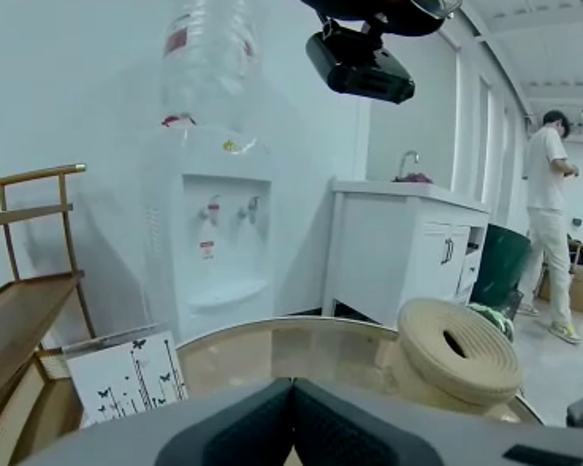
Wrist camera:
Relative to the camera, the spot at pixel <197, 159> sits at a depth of 49.0 cm.
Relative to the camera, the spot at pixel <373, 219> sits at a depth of 102.6 cm.
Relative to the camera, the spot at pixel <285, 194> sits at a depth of 110.3 cm.
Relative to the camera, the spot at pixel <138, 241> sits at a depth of 83.0 cm.
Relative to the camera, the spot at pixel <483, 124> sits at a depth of 241.3 cm.
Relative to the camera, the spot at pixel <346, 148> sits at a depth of 123.6 cm.
